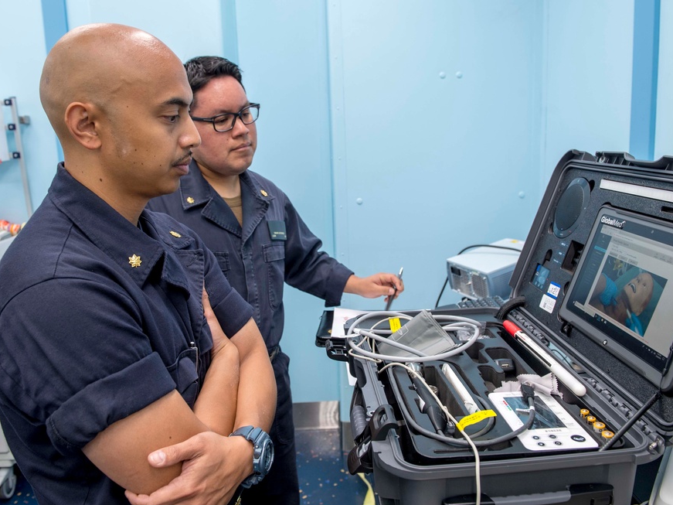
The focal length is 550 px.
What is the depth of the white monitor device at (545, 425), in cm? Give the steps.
Edge pixels: (488, 395), (598, 447)
True size ≈ 19.4 cm
Size in pixels = √((598 - 488)² + (447 - 395)²) = 122 px
Distance = focal length · true size / size in pixels = 550 · 19.4 / 122 = 87.5 cm
